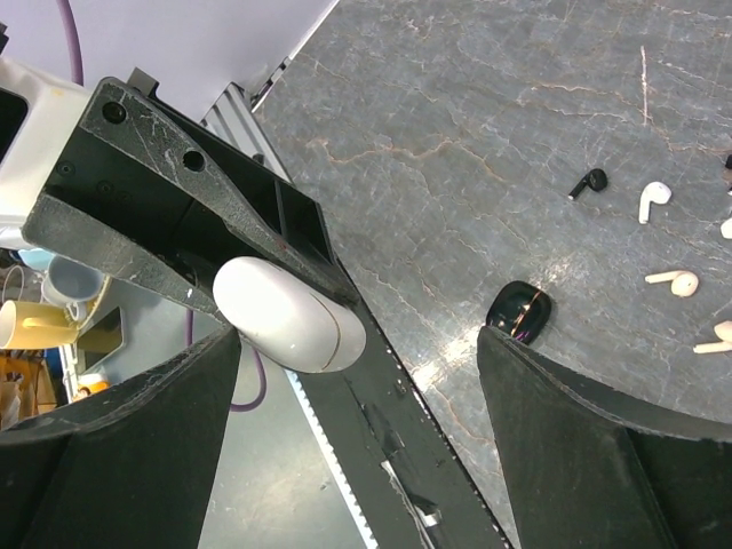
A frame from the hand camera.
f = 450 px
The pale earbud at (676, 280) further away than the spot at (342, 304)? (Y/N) Y
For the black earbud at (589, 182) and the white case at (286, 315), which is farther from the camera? the black earbud
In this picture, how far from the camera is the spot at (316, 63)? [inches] about 23 in
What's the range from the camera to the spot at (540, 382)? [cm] about 10 cm
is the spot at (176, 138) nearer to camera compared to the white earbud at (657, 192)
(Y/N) Y
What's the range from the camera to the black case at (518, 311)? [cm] about 36 cm
